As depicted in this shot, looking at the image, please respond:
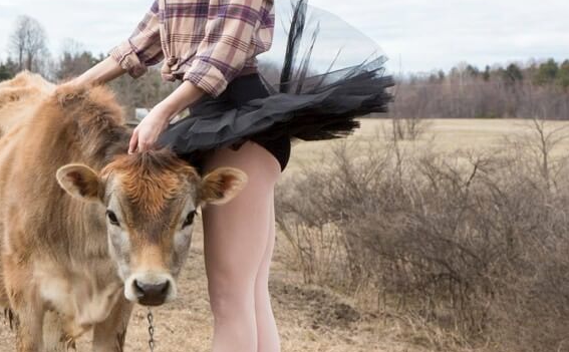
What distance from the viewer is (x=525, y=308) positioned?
52.3 ft

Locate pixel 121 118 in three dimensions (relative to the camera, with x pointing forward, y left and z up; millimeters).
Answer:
(4689, 723, 255)

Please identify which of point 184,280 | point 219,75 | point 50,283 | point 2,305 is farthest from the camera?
point 184,280

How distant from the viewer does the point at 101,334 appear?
4801 mm

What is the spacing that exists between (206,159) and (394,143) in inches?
735

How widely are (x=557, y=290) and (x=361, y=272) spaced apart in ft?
19.3

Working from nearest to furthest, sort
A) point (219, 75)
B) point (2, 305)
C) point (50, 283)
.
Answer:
1. point (219, 75)
2. point (50, 283)
3. point (2, 305)

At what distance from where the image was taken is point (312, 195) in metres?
22.4

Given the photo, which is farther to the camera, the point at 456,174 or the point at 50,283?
the point at 456,174

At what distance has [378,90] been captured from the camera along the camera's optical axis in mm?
4256

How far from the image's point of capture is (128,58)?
4649 millimetres

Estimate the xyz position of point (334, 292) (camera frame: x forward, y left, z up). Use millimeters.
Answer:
(20787, -950, -2242)

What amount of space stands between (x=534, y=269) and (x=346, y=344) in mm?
3016

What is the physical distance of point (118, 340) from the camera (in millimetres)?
4865

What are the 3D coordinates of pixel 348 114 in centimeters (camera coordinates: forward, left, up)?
(420, -25, 24)

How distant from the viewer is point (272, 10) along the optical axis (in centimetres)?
420

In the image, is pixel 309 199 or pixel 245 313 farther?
pixel 309 199

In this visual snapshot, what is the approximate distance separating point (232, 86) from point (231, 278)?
2.46ft

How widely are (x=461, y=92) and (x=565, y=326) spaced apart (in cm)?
5285

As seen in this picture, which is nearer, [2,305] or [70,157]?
[70,157]

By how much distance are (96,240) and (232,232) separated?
0.71 meters

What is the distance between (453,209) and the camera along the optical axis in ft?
64.4

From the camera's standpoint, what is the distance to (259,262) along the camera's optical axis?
4209 mm
